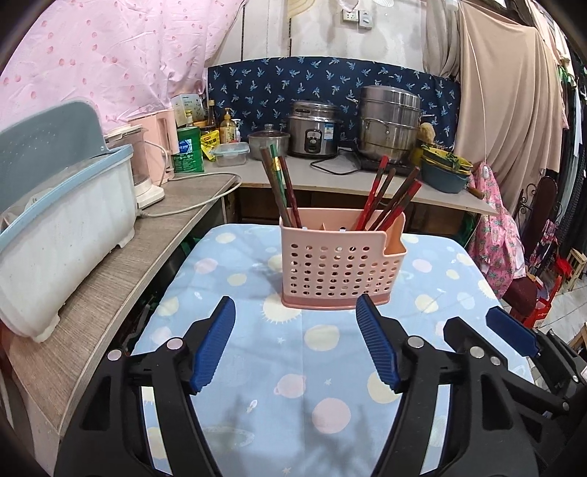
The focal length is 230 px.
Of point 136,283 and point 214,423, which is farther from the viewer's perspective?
point 136,283

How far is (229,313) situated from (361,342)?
0.251 meters

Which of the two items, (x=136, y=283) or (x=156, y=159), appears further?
(x=156, y=159)

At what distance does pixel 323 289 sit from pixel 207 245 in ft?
0.958

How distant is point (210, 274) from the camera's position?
405 mm

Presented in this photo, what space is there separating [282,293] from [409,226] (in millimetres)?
734

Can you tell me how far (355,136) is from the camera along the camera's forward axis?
114.2 centimetres

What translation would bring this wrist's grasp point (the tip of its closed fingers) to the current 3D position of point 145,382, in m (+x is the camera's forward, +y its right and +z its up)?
(-0.071, -0.058, -0.022)

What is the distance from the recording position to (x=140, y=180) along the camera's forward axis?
1.660 ft

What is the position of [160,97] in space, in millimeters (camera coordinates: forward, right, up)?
(707, -581, 609)

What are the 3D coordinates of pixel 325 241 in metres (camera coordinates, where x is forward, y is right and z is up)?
(0.280, 0.039, -0.004)

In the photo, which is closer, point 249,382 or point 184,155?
point 249,382

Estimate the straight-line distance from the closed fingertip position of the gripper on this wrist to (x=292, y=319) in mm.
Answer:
218

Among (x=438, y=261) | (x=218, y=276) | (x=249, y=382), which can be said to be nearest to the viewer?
(x=249, y=382)

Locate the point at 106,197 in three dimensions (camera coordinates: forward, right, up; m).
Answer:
(0.274, -0.314, 0.068)

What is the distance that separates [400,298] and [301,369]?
21.7 centimetres

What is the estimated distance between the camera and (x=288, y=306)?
1.152 feet

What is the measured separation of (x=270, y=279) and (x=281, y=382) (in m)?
0.193

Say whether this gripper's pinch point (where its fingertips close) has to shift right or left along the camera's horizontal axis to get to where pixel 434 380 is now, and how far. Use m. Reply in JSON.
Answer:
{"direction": "right", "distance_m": 0.047}

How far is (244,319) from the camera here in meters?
0.327

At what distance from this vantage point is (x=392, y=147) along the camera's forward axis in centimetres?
80.0

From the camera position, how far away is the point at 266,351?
282 mm

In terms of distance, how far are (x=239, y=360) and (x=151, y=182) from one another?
0.596 m

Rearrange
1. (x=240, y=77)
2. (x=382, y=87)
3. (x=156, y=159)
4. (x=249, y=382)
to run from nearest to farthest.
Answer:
(x=249, y=382), (x=156, y=159), (x=382, y=87), (x=240, y=77)

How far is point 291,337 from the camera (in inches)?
11.95

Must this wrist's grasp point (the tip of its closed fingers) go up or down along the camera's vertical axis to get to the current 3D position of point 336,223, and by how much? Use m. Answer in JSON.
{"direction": "up", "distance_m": 0.056}

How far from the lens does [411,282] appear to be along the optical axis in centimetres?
39.2
